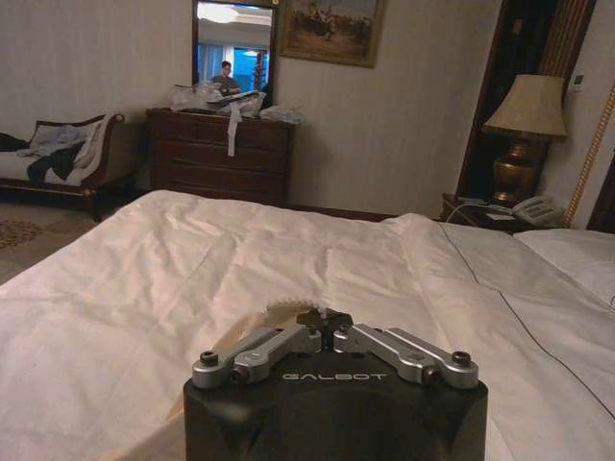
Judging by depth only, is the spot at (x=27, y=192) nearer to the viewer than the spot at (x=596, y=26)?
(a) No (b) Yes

a

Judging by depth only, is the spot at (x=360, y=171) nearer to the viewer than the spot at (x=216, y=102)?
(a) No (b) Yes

a

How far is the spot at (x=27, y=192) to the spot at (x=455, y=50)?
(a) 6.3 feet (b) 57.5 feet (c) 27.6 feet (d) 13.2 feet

d

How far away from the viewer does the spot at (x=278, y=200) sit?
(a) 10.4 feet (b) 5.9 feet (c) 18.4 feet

a

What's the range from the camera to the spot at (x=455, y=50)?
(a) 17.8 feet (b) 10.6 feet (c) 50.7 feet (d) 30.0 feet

b

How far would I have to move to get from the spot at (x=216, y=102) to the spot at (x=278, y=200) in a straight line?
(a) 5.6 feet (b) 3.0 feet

b

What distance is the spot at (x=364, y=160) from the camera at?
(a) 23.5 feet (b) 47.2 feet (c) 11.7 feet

c

